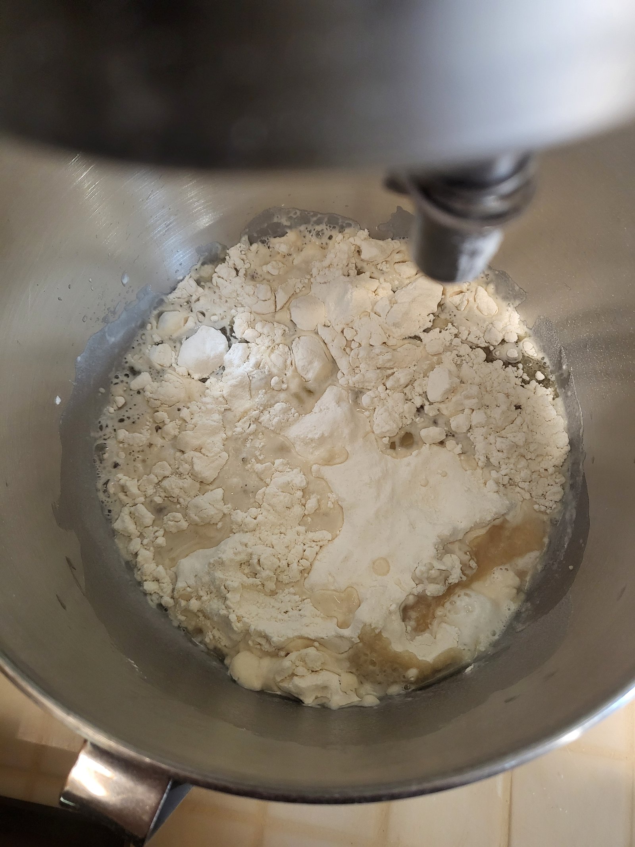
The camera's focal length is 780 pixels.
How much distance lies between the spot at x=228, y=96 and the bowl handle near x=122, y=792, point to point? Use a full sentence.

The actual distance between the spot at x=228, y=96 and the bowl handle near x=122, y=792 is close to 16.8 cm.

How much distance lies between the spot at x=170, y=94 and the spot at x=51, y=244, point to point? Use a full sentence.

The actual distance between the spot at x=170, y=94 and the spot at x=51, y=244 is close to 18.3 cm.

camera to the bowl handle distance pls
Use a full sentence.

The depth of the bowl handle is 19.9 cm.

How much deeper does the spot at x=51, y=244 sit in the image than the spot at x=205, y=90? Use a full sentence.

Depth-wise, the spot at x=51, y=244 exceeds the spot at x=205, y=90 by 16.6 cm.

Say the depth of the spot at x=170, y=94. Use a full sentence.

The range from the camera to the spot at x=170, y=94 is 12.4 cm.

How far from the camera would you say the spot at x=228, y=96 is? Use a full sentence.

The spot at x=228, y=96 sits 12.4 cm from the camera.

